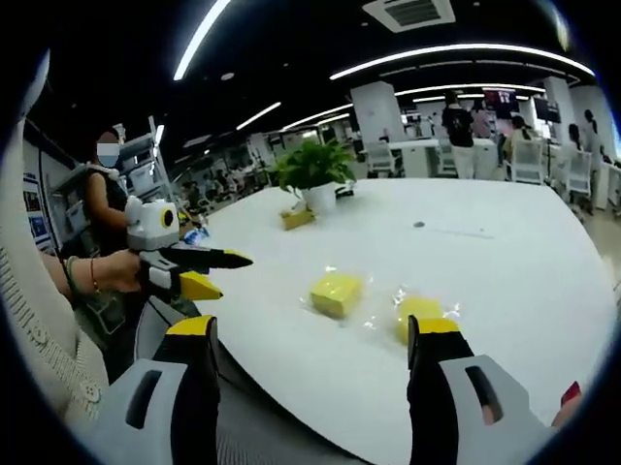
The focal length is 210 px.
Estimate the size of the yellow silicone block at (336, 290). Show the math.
True size ≈ 8.9 cm
Endpoints: (325, 313), (345, 274)
Size in the image = √((345 - 325)² + (313 - 274)²) = 44 px
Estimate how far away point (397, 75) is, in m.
4.157
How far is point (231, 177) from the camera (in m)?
5.266
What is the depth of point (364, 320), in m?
0.338
